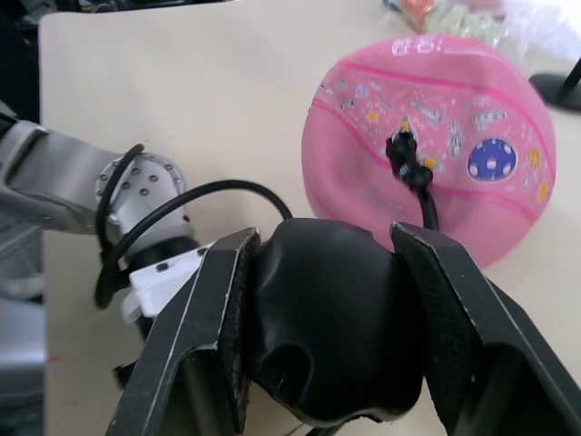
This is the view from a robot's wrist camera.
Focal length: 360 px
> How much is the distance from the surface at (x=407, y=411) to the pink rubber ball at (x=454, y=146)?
Around 0.185 m, point to point.
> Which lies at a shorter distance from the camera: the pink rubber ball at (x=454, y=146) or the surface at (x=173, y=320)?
It's the surface at (x=173, y=320).
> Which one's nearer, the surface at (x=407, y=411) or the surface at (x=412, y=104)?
Pretty sure it's the surface at (x=407, y=411).
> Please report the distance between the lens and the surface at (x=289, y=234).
It's about 0.085 m away.
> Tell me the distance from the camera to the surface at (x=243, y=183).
Roughly 0.230 m from the viewpoint.
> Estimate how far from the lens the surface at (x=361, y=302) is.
0.072 m, roughly.
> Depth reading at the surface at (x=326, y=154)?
Around 0.245 m.
